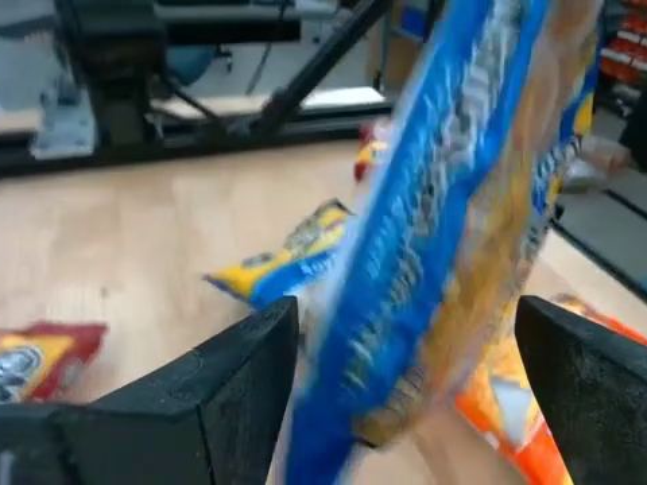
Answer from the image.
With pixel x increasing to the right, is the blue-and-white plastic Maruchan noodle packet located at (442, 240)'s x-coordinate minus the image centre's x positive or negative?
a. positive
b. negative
a.
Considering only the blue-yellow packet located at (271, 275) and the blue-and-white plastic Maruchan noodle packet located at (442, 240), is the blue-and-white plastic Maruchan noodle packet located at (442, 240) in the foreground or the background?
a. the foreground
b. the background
a.
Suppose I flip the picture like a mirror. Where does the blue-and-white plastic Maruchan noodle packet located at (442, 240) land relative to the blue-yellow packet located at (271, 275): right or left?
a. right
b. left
b.
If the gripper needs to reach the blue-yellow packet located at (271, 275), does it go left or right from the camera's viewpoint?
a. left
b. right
a.
